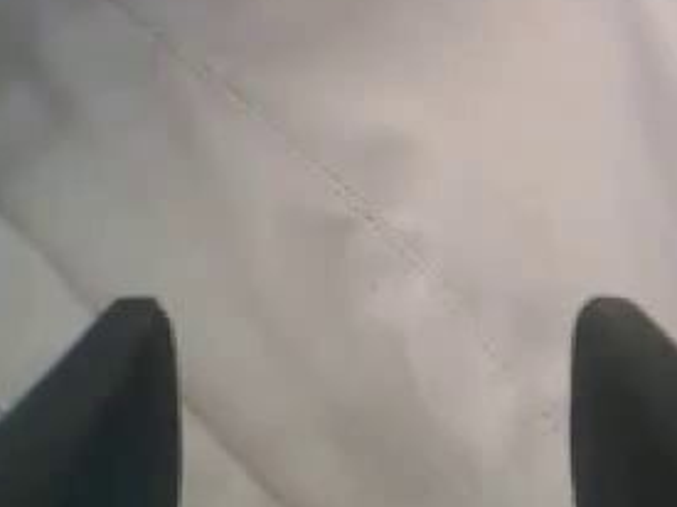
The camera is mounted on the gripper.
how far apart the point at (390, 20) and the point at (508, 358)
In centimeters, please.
around 10.8 cm
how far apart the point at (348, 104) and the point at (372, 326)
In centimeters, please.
around 6.7 cm
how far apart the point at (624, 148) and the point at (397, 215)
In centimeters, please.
around 6.6 cm
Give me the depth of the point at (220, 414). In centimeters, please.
around 31.6 cm
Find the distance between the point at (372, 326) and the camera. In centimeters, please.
around 33.7 cm
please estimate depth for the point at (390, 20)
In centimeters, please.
around 36.3 cm
